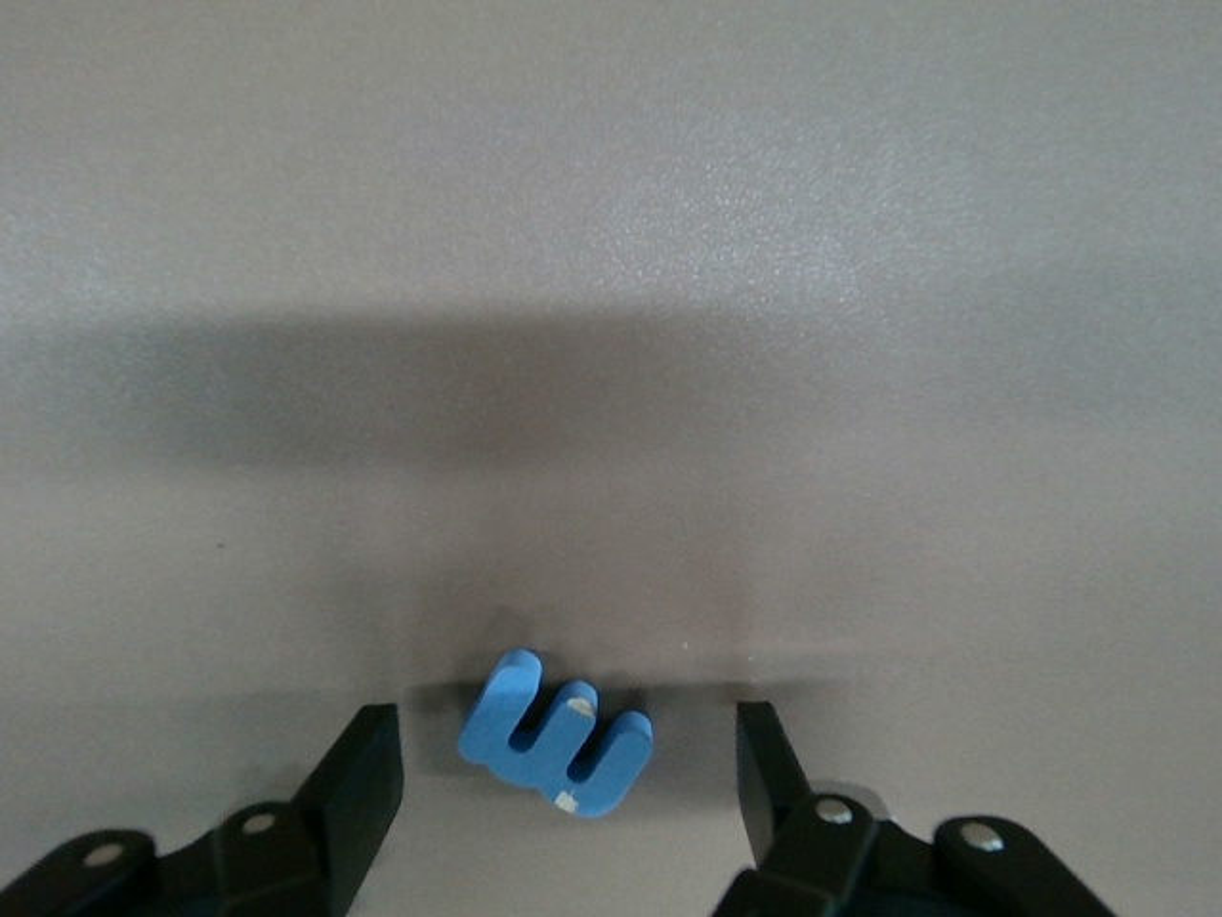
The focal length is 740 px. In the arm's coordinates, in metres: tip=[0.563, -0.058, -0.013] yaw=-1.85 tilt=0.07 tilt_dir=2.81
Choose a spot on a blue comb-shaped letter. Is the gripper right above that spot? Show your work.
Blue comb-shaped letter: pixel (558, 734)
Going straight down, the gripper lands at: (566, 730)
Gap right in the image ≈ -0.001 m
Gap up in the image ≈ 0.008 m
Image right, in the arm's axes = (cos(yaw), sin(yaw)) = (cos(-1.85), sin(-1.85)) = (-0.276, -0.961)
Image up, in the arm's axes = (-sin(yaw), cos(yaw)) = (0.961, -0.276)
Move = gap right · image right + gap up · image up = -0.001 · (-0.276, -0.961) + 0.008 · (0.961, -0.276) = (0.008, -0.001) m
Goal = tip + move = (0.563, -0.058) + (0.008, -0.001) = (0.571, -0.059) m
Length of the move = √(0.008² + (-0.001)²) = 0.008 m
Lined up (within 0.02 m)? 0.008 < 0.02, so yes
